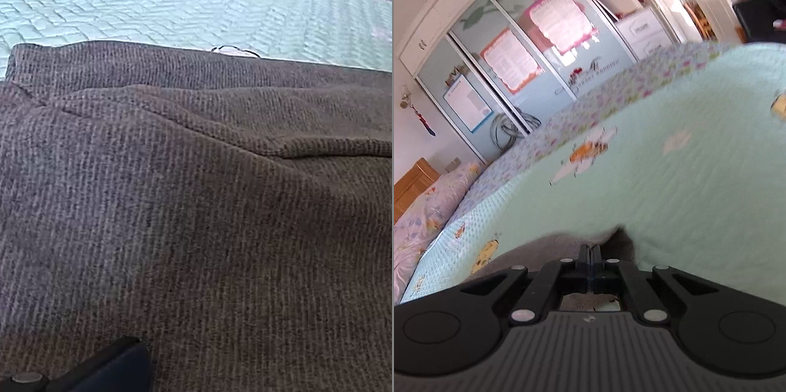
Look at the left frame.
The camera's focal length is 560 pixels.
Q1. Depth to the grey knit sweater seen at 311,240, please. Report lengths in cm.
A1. The grey knit sweater seen at 311,240 appears at a camera distance of 16.9 cm.

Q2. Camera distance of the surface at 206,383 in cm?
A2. From where the picture was taken, the surface at 206,383 is about 14.0 cm away.

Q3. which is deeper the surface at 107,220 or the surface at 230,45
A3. From the camera's viewpoint, the farther of the surface at 107,220 and the surface at 230,45 is the surface at 230,45.

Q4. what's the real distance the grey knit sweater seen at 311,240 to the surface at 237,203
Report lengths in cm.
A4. The distance of the grey knit sweater seen at 311,240 from the surface at 237,203 is about 2.6 cm.

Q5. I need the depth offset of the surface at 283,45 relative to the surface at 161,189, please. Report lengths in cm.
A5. The range offset of the surface at 283,45 beyond the surface at 161,189 is 29.5 cm.

